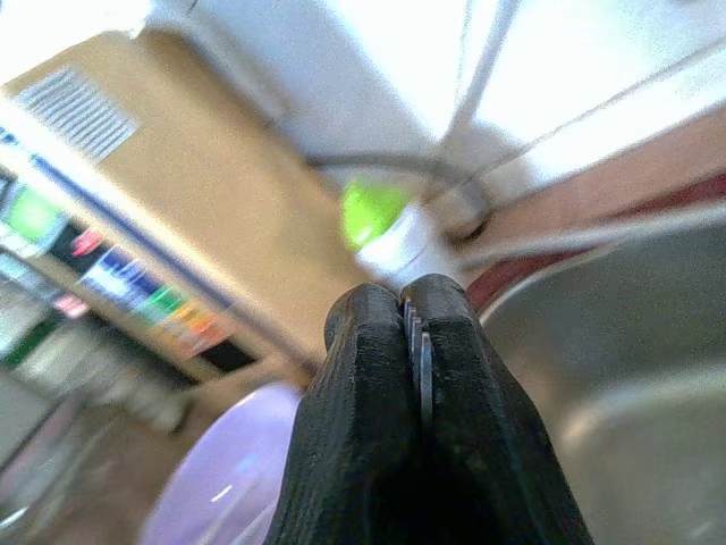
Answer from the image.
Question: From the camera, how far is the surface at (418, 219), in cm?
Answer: Looks like 29.5 cm.

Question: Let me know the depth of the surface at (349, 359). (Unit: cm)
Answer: Approximately 6.7 cm.

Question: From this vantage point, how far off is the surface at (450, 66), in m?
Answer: The depth is 0.288 m.

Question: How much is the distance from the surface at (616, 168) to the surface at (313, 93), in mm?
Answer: I get 216 mm.

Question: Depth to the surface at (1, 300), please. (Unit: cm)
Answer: It's 45.8 cm away.

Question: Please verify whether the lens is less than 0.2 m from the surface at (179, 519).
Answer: No

